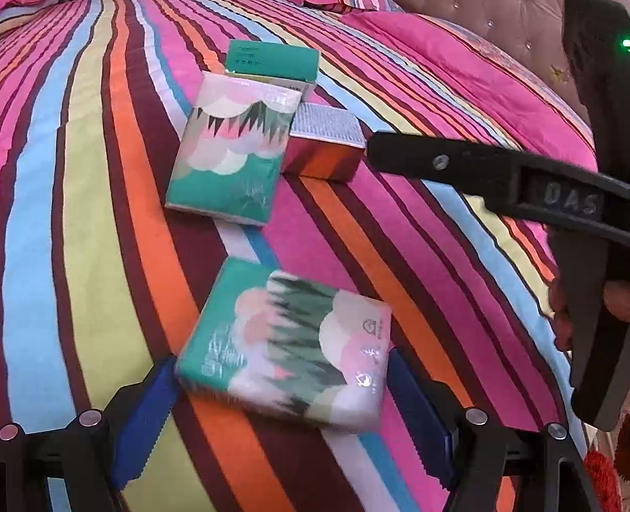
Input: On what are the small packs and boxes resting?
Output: On a striped bedspread.
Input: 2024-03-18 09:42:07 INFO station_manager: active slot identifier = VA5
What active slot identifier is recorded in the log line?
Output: The recorded active slot identifier is VA5.
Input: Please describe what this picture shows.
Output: Two wrapped packs with a green, pink and white printed design and two small boxes lie on a colorful striped bedspread, with dark gripper parts and a black device, partly held by a hand, in the foreground.
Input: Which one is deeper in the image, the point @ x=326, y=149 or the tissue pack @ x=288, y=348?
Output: The point @ x=326, y=149
